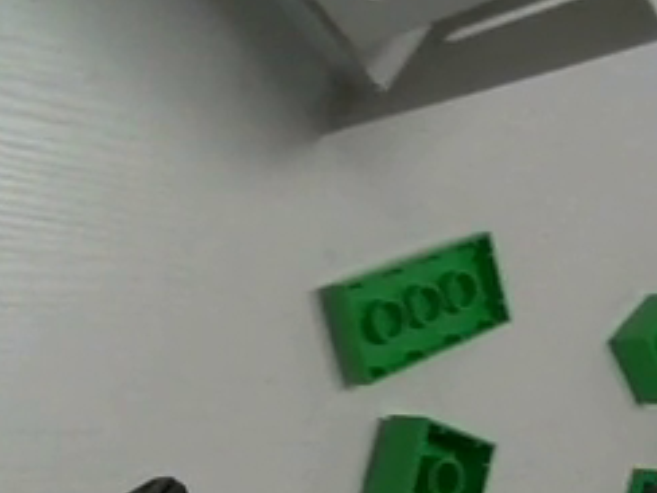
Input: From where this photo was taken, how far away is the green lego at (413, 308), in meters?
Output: 0.332 meters
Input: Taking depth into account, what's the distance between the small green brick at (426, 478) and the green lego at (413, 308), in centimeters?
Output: 5.3 centimeters
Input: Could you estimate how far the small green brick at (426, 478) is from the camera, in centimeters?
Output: 32.6 centimeters
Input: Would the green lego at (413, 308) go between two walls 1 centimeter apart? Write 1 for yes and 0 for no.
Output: 0
